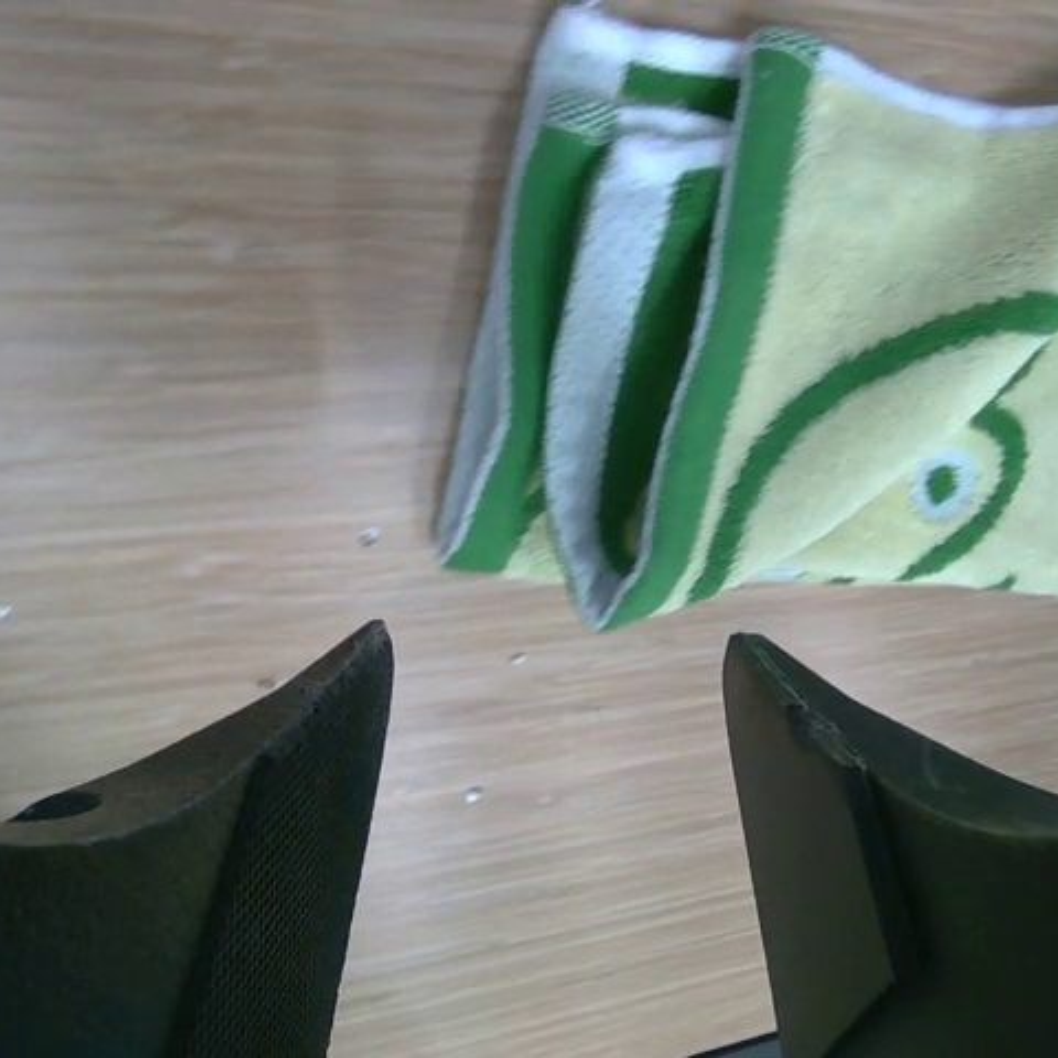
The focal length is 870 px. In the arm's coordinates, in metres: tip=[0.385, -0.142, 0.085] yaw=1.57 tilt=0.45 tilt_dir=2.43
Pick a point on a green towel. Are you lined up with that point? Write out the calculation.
Green towel: at (829, 320)
Spot straight below the gripper: (487, 487)
Error right in the image ≈ 0.075 m
Error up in the image ≈ 0.036 m
Image right, in the arm's axes = (cos(yaw), sin(yaw)) = (cos(1.57), sin(1.57)) = (0.001, 1.000)
Image up, in the arm's axes = (-sin(yaw), cos(yaw)) = (-1.000, 0.001)
Move = error right × image right + error up × image up = 0.075 × (0.001, 1.000) + 0.036 × (-1.000, 0.001) = (-0.036, 0.075) m
Goal = tip + move = (0.385, -0.142) + (-0.036, 0.075) = (0.349, -0.067) m
Length of the move = √((-0.036)² + 0.075²) = 0.083 m
Lined up (within 0.02 m)? 0.083 ≥ 0.02, so no
